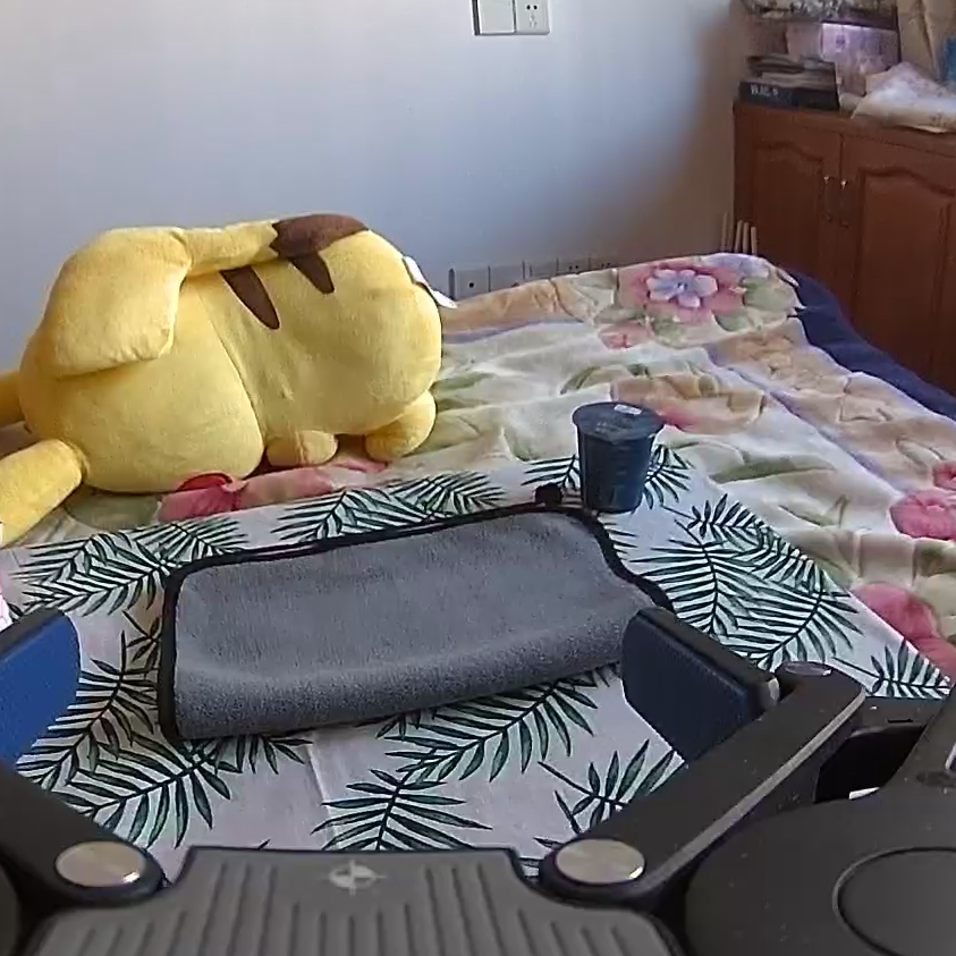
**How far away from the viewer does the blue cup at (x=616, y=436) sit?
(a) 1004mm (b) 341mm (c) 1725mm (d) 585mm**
d

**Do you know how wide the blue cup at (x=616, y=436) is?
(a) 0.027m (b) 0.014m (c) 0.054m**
c

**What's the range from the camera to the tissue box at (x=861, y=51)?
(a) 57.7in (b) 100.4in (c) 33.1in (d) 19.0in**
a

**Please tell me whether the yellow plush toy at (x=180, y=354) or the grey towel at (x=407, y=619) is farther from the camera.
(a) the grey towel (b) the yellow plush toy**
b

